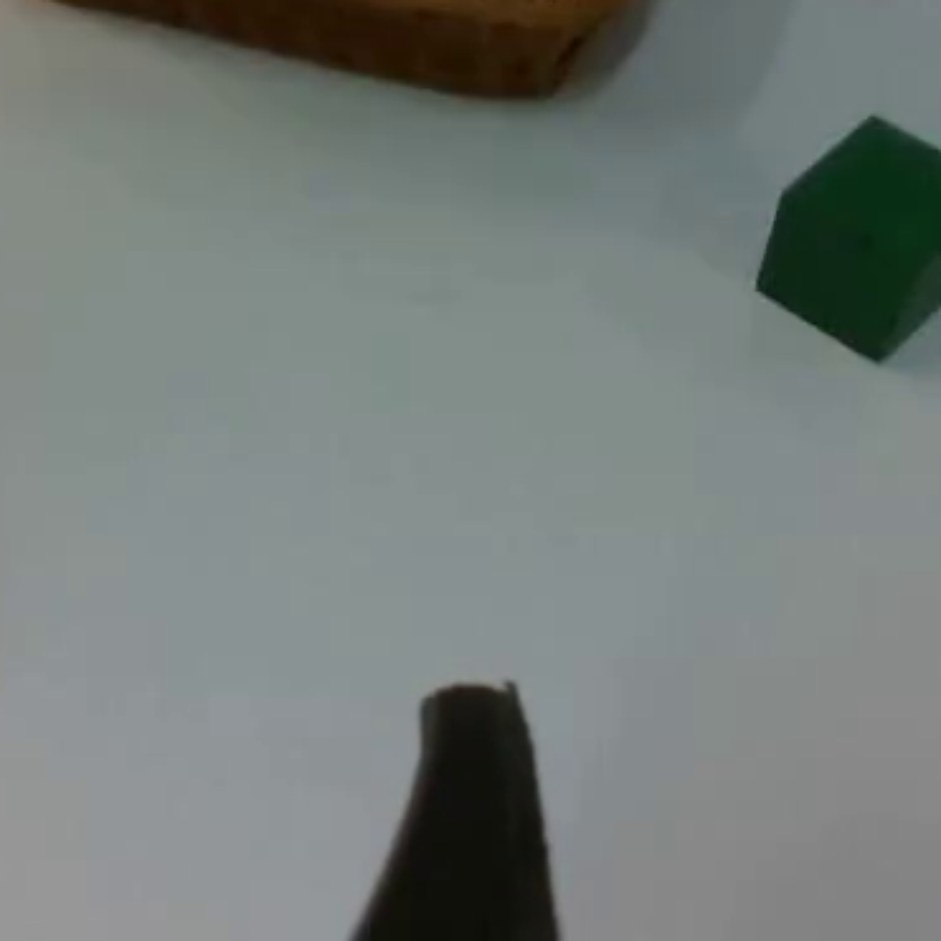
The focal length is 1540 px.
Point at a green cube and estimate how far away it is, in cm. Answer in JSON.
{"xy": [878, 232], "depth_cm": 46.7}
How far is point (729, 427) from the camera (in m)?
0.48
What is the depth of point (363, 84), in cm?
59.1
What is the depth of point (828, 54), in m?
0.59
